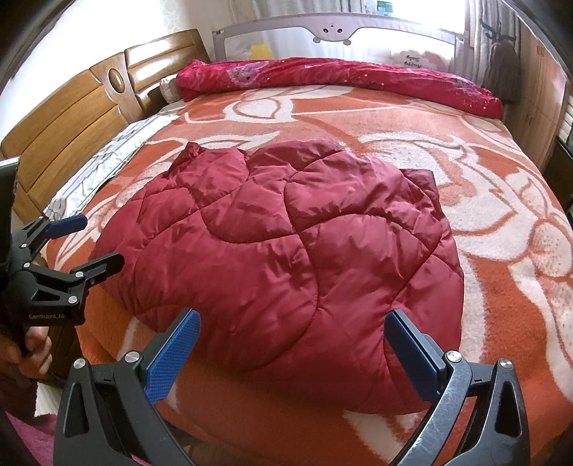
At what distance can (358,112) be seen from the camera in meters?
0.597

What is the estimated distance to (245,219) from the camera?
0.710ft

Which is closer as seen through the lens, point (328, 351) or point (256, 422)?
point (328, 351)

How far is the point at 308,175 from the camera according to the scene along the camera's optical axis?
0.256 m

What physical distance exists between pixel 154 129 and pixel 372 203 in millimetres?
968

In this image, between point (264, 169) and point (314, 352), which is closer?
point (314, 352)

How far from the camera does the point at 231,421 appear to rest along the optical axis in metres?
0.176

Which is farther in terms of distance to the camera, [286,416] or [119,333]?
[119,333]

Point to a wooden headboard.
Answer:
[71,118]

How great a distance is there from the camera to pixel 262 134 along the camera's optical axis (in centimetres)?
55.7

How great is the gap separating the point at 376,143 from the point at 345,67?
25.56 inches

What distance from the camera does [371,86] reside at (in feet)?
2.504

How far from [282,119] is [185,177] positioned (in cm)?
43.2

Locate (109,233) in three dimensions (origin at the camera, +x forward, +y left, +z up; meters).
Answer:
(0.251, 0.276, 0.017)

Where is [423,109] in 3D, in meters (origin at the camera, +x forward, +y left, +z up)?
(0.623, -0.511, 0.527)

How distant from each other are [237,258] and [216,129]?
0.632 m

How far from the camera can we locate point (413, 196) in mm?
252

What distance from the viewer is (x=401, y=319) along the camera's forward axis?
0.287 feet
